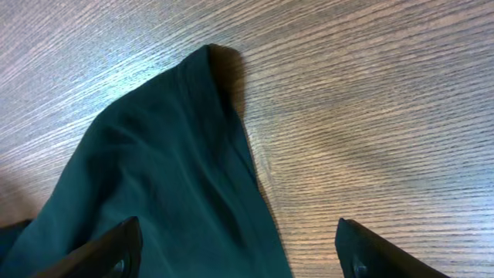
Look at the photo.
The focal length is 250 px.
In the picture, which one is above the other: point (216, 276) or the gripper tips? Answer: the gripper tips
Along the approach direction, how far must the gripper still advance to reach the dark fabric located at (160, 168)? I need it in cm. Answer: 9.2 centimeters
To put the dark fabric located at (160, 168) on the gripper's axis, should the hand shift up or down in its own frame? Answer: down
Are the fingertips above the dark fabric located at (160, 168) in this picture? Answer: no
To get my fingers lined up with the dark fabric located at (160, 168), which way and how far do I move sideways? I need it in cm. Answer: 6.5 centimeters to the left
